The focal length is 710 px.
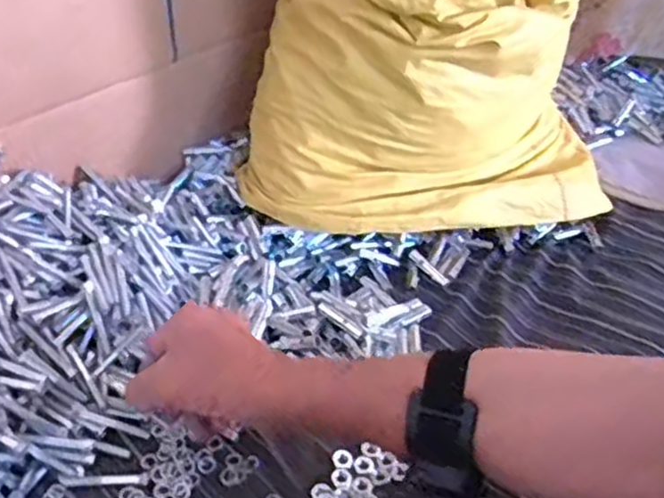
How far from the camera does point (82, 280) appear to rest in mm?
571

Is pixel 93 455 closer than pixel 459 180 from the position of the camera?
Yes

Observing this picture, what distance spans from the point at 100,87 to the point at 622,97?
0.652m

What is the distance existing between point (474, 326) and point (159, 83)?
37.6cm

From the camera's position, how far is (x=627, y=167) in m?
0.804

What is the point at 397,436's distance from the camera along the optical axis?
40.7 centimetres

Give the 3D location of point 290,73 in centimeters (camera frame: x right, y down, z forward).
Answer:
(-3.9, -16.3, 64.4)

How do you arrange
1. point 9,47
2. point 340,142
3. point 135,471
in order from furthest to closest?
point 340,142 > point 9,47 > point 135,471

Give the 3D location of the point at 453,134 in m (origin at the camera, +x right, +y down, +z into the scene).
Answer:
(0.107, -0.102, 0.626)

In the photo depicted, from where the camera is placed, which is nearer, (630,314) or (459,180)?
(630,314)

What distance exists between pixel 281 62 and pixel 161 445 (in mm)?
348

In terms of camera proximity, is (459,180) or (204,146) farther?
(204,146)

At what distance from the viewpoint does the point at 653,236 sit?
0.708 metres

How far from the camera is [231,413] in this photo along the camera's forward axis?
1.403ft

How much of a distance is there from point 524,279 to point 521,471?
0.302m

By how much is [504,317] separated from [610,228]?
18.2 centimetres

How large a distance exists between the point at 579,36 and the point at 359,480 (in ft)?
2.246

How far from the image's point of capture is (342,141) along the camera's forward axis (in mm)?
637

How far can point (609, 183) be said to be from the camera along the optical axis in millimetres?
775

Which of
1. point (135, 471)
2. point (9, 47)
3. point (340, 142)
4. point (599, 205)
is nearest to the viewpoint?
point (135, 471)

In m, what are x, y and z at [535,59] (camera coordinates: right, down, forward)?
(0.176, -0.165, 0.612)

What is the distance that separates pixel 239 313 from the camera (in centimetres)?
59.6

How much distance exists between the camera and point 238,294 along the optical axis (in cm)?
60.8
